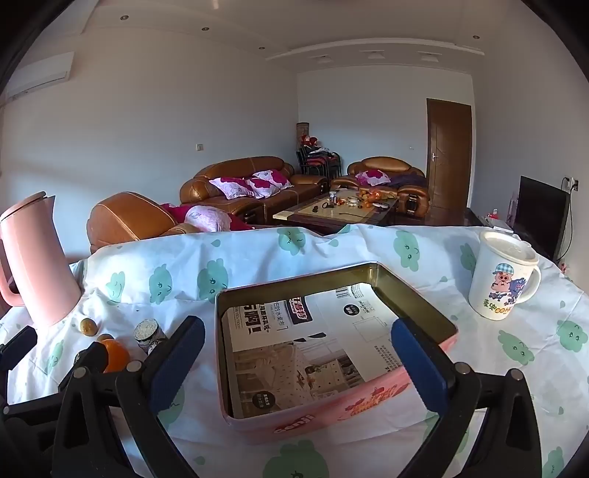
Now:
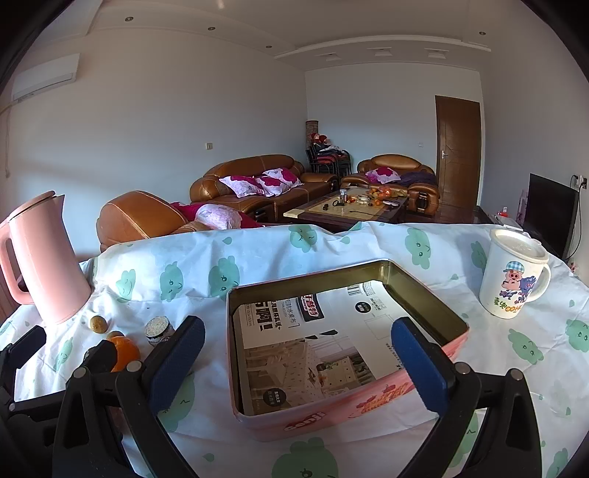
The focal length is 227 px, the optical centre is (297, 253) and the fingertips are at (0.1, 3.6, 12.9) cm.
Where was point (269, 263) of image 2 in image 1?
[258, 266]
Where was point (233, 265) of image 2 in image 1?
[222, 268]
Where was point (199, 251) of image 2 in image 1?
[188, 253]
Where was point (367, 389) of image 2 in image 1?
[356, 392]
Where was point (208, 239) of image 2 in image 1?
[197, 242]
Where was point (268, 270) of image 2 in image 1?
[257, 272]
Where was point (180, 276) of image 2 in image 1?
[169, 279]
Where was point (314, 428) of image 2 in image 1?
[303, 430]
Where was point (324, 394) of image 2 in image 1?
[313, 397]
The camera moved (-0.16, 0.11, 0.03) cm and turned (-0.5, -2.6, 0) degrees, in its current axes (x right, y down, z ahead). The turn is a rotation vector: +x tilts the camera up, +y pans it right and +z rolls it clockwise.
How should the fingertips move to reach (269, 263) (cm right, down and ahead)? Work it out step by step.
Same point in image 1: (258, 266)
Lens distortion: small
With the camera's turn undone = (258, 266) rotated by (0.5, 2.6, 0) degrees = (269, 264)
Shift in y = 264 - 263 = 1 px, too small to triangulate
Depth by eye ≈ 30.1 cm
Right of the camera = (x - centre x) × depth / focal length = (269 - 297) × 30.1 / 227 = -3.7 cm
Down from the camera = (y - centre y) × depth / focal length = (263 - 253) × 30.1 / 227 = 1.3 cm
From the fingertips = (right, down, depth) - fingertips = (-3.7, 1.3, 30.1) - (0.1, 3.6, 12.9) = (-3.8, -2.3, 17.2) cm
Would the fingertips close on that exact spot? no
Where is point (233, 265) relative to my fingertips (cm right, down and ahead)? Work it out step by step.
Same point in image 1: (222, 268)
Lens distortion: small
With the camera's turn undone = (222, 268) rotated by (0.5, 2.6, 0) degrees = (233, 266)
Shift in y = 266 - 265 = 1 px, too small to triangulate
Depth by eye ≈ 30.4 cm
Right of the camera ≈ -8.8 cm
Down from the camera ≈ 1.7 cm
From the fingertips = (right, down, depth) - fingertips = (-8.8, 1.7, 30.4) - (0.1, 3.6, 12.9) = (-8.9, -1.9, 17.5) cm
Would the fingertips close on that exact spot? no
